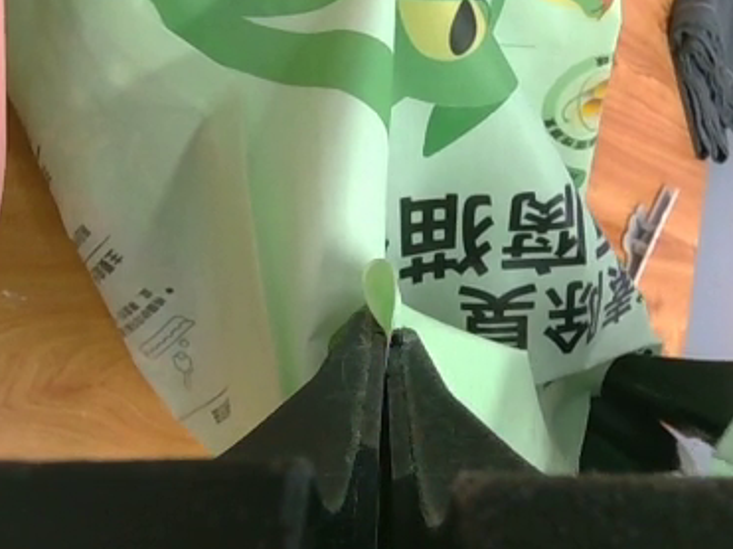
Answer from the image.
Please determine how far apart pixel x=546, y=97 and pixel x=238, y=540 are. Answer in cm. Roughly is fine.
Roughly 21 cm.
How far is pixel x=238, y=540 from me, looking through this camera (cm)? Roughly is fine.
3 cm or so.
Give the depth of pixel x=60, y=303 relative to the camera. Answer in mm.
Somewhere near 223 mm.
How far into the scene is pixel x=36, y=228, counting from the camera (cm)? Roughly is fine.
Around 21 cm.
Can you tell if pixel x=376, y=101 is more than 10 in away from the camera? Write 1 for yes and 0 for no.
0
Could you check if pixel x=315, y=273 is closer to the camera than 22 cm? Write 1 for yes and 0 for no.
1
